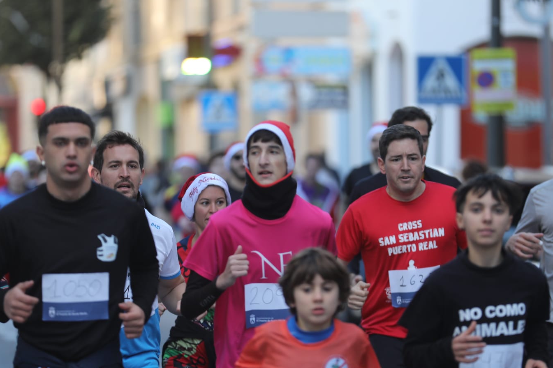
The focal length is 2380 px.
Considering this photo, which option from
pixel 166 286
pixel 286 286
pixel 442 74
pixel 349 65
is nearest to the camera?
pixel 286 286

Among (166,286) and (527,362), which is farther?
(166,286)

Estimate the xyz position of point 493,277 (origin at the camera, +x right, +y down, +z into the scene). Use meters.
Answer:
(0.83, 0.36, 9.08)

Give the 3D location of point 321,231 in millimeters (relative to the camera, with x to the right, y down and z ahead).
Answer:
(202, 212, 10712)

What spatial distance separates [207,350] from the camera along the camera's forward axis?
1171cm

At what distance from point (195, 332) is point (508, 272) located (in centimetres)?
300

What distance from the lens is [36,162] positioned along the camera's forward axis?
2780cm

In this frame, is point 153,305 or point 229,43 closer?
point 153,305

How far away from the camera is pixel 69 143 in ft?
29.6

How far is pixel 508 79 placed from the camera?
28.8 m

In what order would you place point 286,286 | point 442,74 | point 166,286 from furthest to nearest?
point 442,74, point 166,286, point 286,286

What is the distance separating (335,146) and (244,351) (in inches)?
1924

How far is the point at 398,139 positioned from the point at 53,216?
3.34 metres

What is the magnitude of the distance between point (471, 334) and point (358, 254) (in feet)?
12.4

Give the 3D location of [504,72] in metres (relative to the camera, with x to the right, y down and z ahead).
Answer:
(2.76, -1.35, 28.81)

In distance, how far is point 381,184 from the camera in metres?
14.0

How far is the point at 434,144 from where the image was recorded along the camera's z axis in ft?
147

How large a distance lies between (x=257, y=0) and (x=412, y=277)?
98.0 feet

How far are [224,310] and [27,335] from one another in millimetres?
1609

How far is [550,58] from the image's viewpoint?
34.0 metres

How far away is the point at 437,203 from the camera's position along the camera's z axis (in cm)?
1222

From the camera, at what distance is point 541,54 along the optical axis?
4951cm

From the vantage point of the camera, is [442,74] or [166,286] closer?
[166,286]
